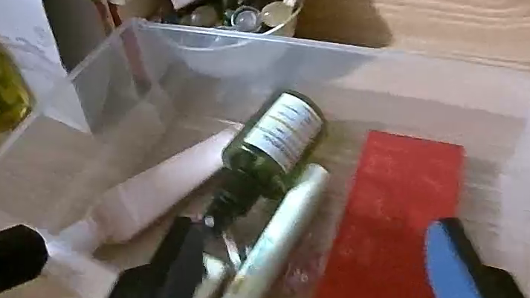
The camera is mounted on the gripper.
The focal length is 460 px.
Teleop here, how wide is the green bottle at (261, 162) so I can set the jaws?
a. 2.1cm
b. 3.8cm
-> b
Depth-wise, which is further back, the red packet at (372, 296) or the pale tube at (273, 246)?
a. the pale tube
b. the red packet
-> a
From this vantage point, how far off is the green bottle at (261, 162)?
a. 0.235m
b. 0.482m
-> a
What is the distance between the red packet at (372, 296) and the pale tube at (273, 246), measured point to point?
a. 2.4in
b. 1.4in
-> a
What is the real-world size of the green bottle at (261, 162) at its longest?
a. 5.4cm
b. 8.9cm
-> b
